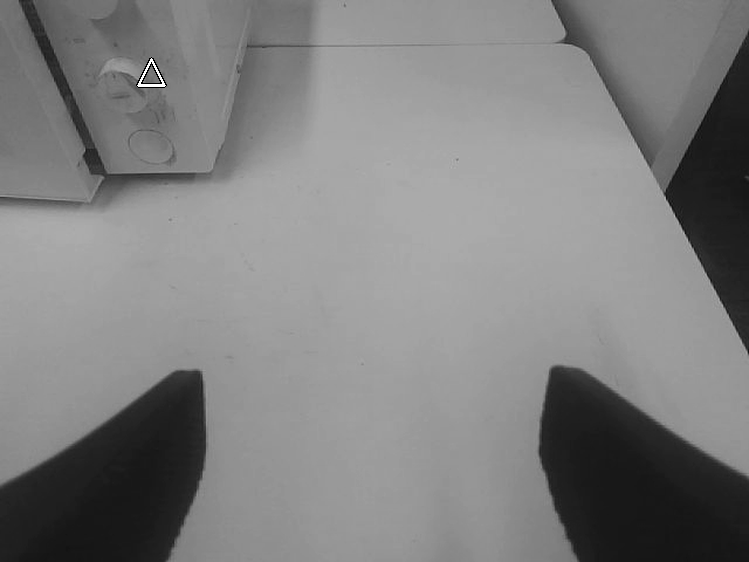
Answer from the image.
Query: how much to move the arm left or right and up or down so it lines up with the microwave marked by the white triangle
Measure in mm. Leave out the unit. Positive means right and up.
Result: -159, 45
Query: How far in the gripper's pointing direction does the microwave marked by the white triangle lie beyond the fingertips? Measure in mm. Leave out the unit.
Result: 364
